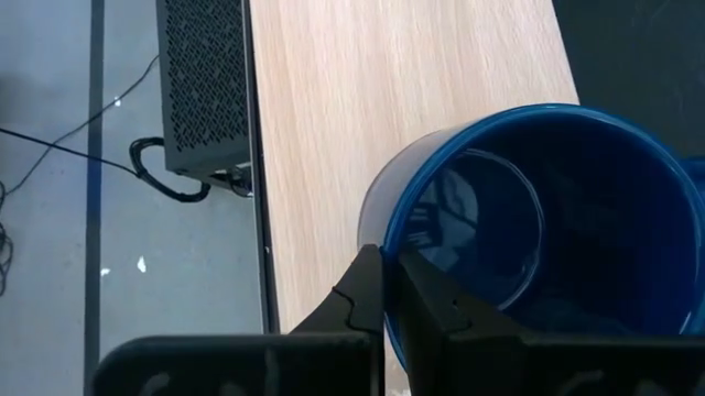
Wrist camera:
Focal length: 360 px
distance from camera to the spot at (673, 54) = 337 millimeters
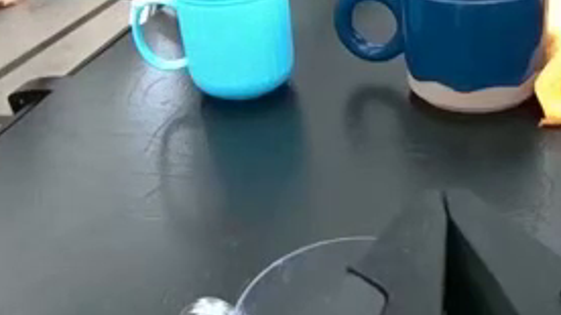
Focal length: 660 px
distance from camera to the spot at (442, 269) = 75 millimeters
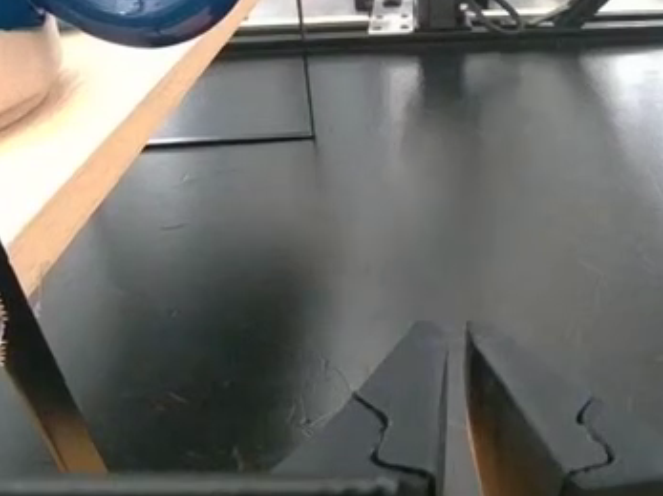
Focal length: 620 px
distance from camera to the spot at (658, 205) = 369 millimeters
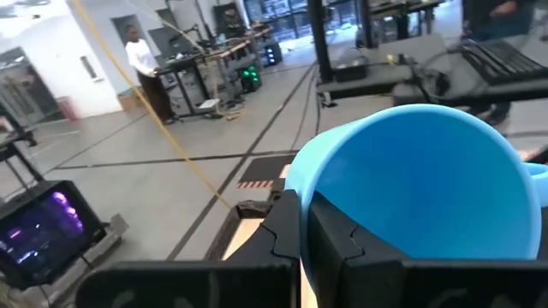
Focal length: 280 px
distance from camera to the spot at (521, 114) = 2267 millimeters
